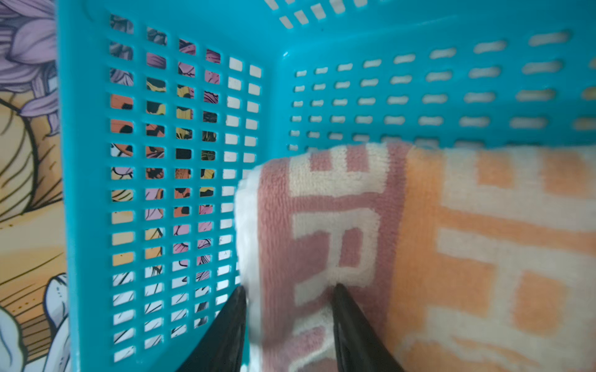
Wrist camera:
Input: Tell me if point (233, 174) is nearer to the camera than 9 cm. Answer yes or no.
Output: no
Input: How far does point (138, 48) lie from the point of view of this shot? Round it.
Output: approximately 10 cm
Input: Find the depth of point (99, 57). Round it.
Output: approximately 9 cm
